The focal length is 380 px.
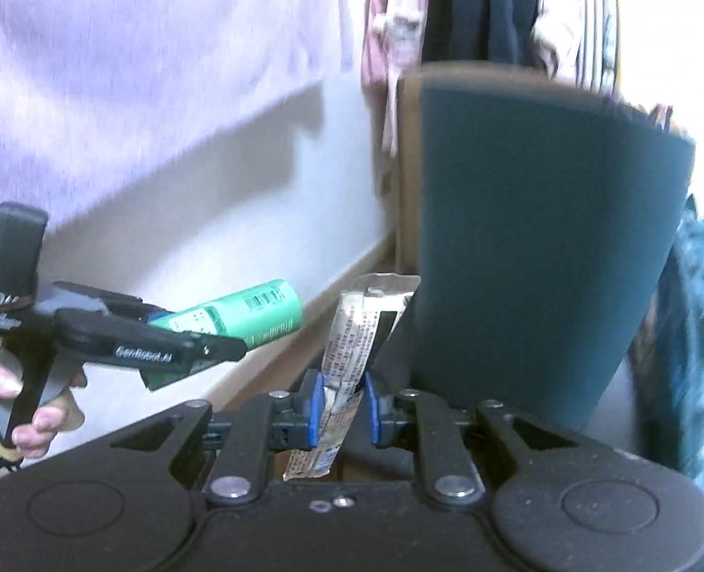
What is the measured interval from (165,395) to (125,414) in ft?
0.380

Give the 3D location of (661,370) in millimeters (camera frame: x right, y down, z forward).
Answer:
(368, 98, 333)

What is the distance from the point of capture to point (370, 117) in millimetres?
1275

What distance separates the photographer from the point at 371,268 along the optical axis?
1567 mm

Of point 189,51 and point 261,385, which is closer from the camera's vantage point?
point 189,51

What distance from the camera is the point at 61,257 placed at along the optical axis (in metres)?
0.474

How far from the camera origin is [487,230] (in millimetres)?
318

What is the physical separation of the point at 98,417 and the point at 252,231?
55.5 centimetres

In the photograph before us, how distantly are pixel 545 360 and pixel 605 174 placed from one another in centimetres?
18.3

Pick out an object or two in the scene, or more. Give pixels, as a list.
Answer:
- wrapper (353, 344)

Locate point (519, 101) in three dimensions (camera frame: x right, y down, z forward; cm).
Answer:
(12.5, -13.8, 24.2)

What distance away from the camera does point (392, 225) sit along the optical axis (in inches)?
68.09

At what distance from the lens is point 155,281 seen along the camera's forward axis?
67.1 cm

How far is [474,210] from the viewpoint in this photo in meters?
0.321

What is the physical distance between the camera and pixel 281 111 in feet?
2.797

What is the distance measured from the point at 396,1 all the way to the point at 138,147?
3.190 ft

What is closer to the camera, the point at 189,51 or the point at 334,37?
the point at 189,51

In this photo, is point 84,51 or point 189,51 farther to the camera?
point 189,51
